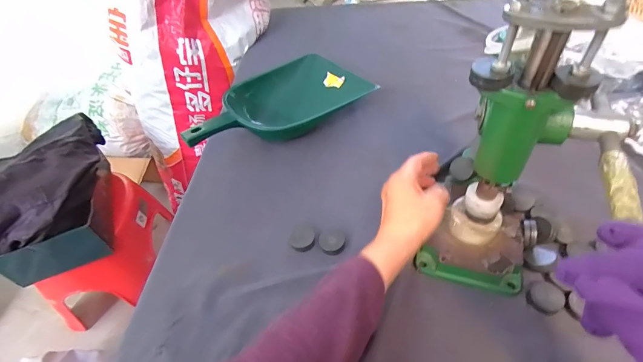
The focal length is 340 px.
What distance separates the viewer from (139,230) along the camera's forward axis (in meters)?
0.84

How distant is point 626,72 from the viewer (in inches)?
19.95

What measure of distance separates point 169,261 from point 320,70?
1.397 feet

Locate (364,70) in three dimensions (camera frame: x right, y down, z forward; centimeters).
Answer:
(9.0, -23.3, 72.1)

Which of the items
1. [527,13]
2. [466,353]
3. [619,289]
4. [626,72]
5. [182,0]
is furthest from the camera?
[182,0]

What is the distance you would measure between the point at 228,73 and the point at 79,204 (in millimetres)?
425

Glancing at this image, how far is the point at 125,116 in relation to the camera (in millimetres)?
1087

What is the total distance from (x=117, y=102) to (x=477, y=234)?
1.14 metres

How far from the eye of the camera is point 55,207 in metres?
0.62

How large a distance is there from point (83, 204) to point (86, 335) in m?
0.50

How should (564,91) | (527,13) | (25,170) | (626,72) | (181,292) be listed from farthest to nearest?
1. (25,170)
2. (626,72)
3. (181,292)
4. (564,91)
5. (527,13)

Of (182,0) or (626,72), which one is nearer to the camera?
(626,72)

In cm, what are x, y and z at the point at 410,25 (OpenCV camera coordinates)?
(22.5, -39.3, 86.0)

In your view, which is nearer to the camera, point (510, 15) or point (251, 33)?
point (510, 15)

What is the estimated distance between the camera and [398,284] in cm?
38.8

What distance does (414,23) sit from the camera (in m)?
0.86

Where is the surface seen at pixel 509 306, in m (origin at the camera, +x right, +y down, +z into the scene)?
(0.209, 0.140, 0.380)

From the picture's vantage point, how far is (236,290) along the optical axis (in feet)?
1.36

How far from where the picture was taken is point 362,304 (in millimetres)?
309

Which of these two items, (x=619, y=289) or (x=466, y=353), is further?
(x=466, y=353)

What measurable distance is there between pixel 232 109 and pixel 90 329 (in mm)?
815

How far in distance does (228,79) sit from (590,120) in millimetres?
732

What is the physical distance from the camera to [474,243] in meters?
0.40
